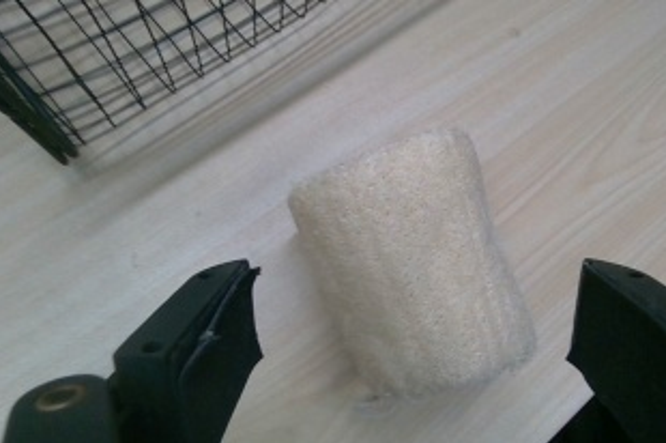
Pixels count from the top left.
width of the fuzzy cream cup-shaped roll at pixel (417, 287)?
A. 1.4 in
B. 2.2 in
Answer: B
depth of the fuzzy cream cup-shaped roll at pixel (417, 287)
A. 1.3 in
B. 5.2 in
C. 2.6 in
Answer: B
